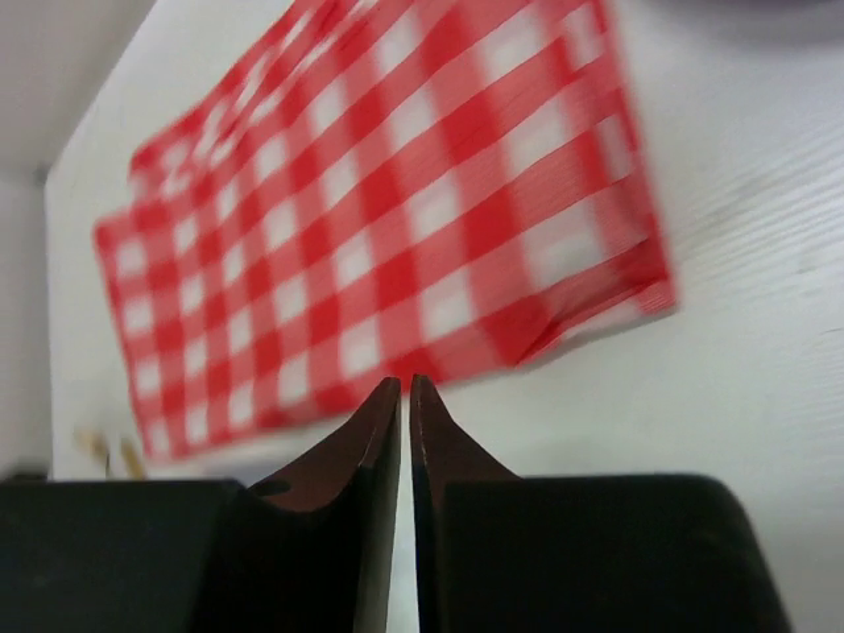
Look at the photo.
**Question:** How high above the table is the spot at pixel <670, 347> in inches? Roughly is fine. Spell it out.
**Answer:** Zero inches

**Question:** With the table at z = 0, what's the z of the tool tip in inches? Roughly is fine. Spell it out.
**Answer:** Four inches

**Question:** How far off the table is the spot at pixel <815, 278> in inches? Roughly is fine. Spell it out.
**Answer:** Zero inches

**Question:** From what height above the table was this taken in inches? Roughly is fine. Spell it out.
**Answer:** Nine inches

